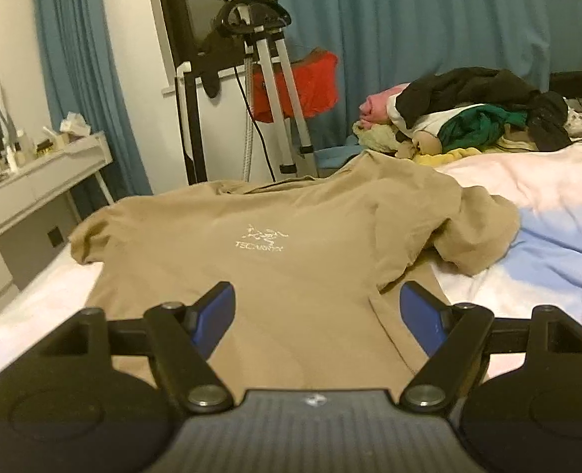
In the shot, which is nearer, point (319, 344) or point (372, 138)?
point (319, 344)

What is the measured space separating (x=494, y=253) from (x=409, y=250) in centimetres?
9.1

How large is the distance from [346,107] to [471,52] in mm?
582

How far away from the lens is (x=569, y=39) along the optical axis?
3.536ft

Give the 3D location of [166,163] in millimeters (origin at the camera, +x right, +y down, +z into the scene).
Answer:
(-643, -364, 1807)

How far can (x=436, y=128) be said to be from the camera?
104.9 cm

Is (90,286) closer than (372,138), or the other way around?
(90,286)

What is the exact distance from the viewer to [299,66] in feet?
3.712

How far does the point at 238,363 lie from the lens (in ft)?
1.020

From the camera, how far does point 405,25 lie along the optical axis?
1.259 meters

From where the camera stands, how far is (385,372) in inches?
10.63

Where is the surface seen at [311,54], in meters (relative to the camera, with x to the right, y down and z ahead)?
(0.060, -0.593, 1.108)

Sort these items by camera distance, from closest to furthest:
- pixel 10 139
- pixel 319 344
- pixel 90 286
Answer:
pixel 319 344, pixel 90 286, pixel 10 139

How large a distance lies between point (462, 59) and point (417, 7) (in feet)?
0.931

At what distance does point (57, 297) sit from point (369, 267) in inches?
17.48

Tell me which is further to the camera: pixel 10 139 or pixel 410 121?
pixel 10 139

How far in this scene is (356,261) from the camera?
0.407 m

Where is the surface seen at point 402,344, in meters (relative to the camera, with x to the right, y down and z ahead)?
(0.091, 0.091, 0.289)

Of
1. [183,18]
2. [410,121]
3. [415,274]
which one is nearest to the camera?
[415,274]

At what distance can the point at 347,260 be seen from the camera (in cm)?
41.0

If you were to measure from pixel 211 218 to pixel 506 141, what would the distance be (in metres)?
0.956

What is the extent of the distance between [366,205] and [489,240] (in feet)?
0.635

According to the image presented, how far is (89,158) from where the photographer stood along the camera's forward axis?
150.9 centimetres
